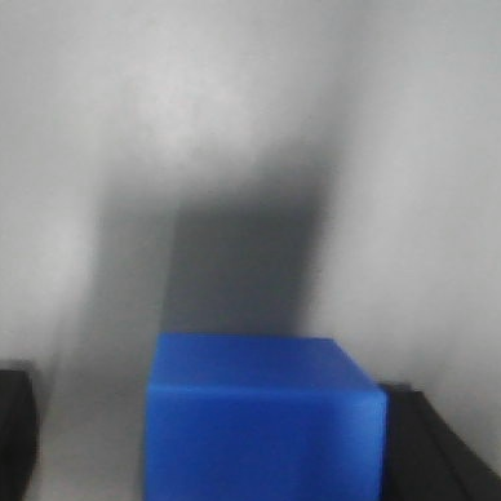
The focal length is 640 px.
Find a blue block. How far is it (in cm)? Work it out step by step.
Location: (265, 426)
Edges: (145, 470), (379, 479)
Size in the image = √((379 − 145)² + (479 − 470)²) = 234 px
Physical size ≈ 3.4 cm
Depth = focal length × physical size ÷ size in the image = 640 × 3.4 ÷ 234 = 9.3 cm
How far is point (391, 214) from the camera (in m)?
0.119
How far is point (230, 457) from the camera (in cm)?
9.3
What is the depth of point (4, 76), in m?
0.114
